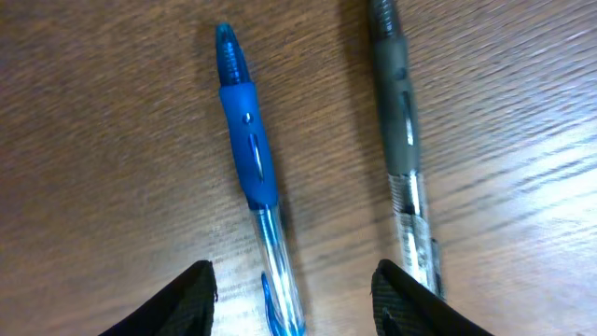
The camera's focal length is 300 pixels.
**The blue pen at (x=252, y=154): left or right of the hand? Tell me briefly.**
Left, I think.

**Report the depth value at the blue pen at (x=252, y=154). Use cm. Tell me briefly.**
9.5 cm, roughly.

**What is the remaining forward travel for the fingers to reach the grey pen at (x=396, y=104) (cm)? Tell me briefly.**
Around 1.8 cm to go.

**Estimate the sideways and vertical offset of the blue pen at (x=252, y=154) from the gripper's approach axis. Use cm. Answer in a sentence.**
Aligning the claw with the blue pen at (x=252, y=154) in the end effector's frame takes 1.4 cm to the left and 3.4 cm up.

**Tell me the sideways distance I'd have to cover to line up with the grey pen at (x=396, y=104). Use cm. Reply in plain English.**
Roughly 3.0 cm to the right for the grey pen at (x=396, y=104).

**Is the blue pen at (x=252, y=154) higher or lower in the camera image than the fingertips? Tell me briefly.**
The blue pen at (x=252, y=154) is higher in the camera image.

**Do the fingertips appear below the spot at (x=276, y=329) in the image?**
No.

